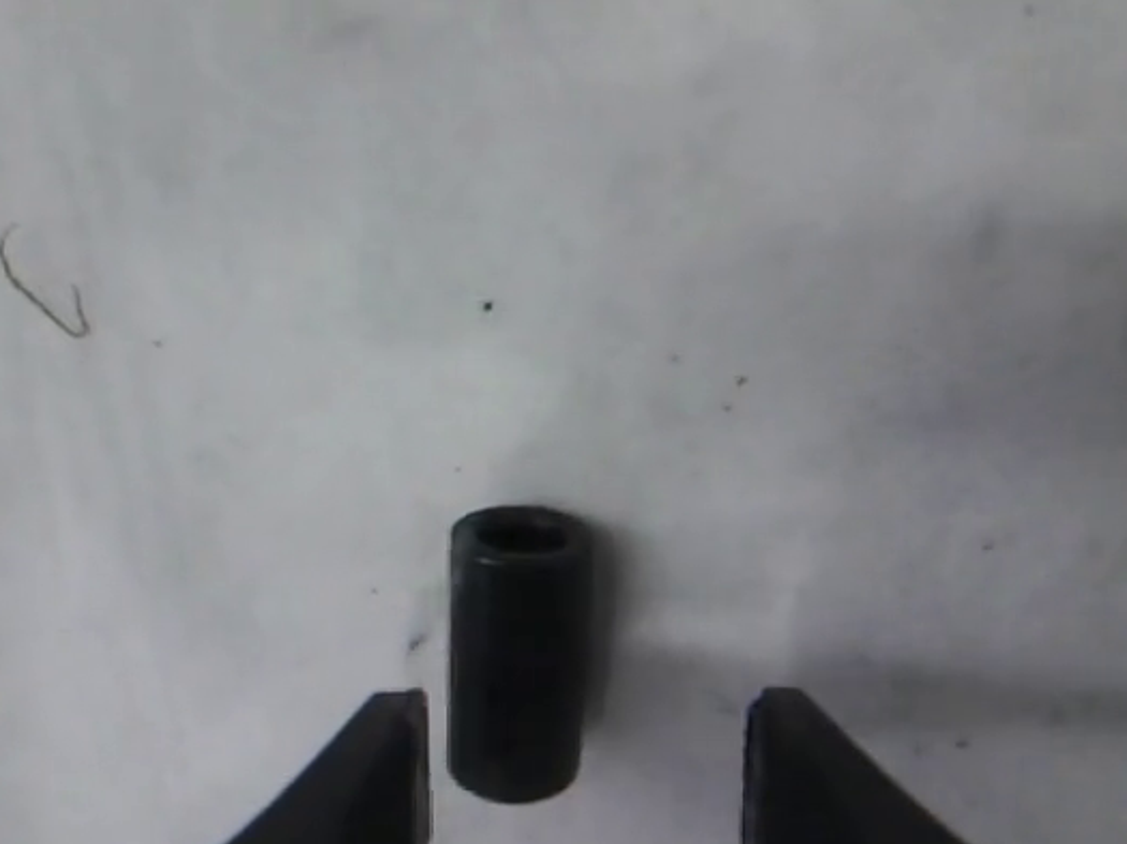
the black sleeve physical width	0.7 inches
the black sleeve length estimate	1.5 inches
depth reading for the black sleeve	5.0 inches
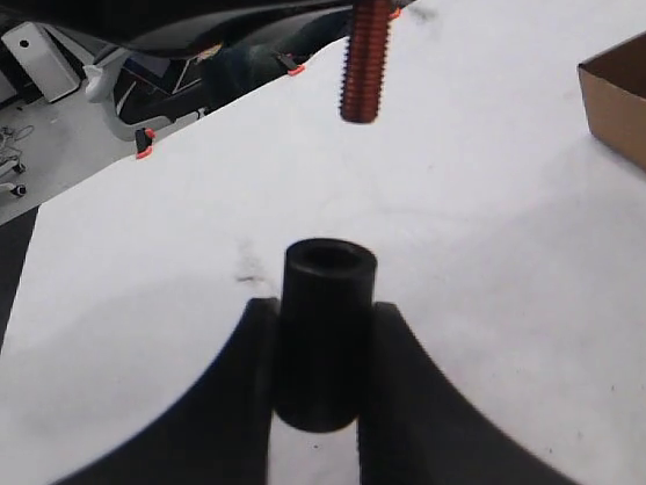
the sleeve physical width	0.7 inches
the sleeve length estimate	1.4 inches
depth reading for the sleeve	4.0 inches
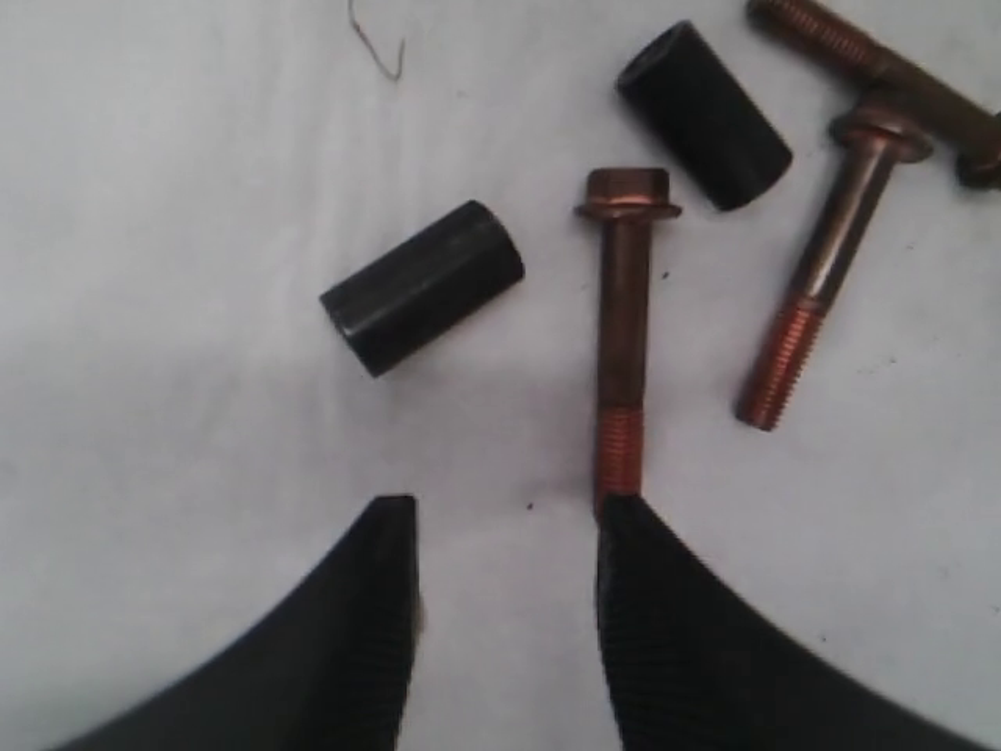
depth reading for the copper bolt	6.0 inches
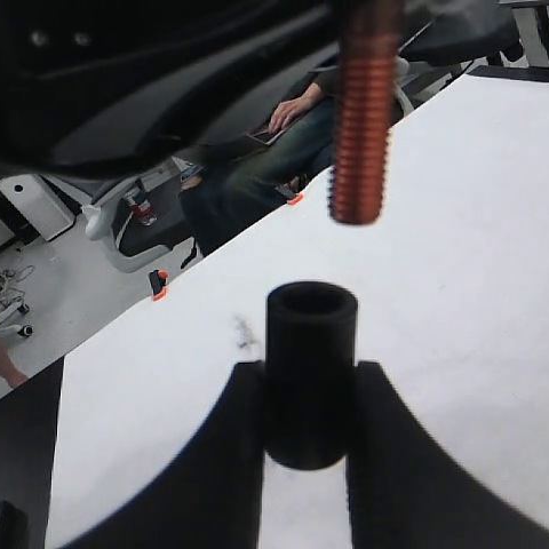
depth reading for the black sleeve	4.0 inches
